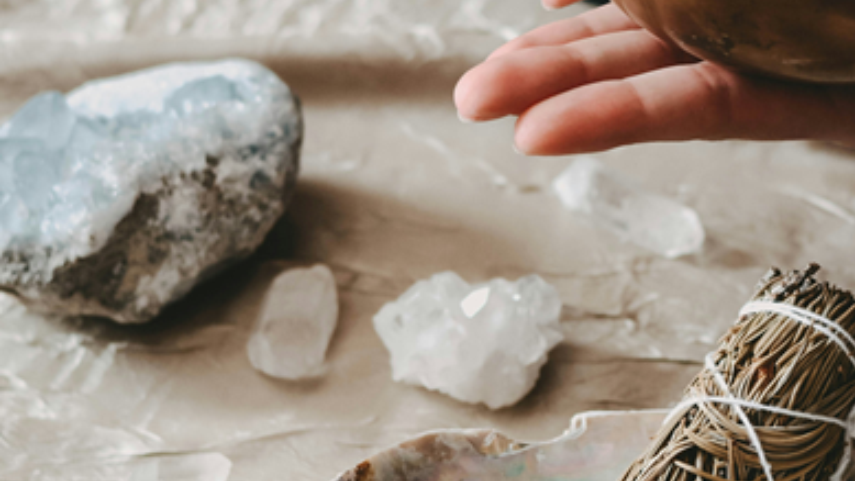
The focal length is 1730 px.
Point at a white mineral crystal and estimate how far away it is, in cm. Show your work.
Position in the image: (471, 337)
Edge pixels: (381, 337), (561, 334)
Apparent size = sqrt((561 - 381)**2 + (337 - 334)**2) = 180 px
Real size ~ 4.3 cm
Distance from the camera = focal length * real size / apparent size = 1730 * 4.3 / 180 = 41.3 cm
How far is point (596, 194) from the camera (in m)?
0.47
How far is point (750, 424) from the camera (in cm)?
34.3
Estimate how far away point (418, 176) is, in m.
0.48
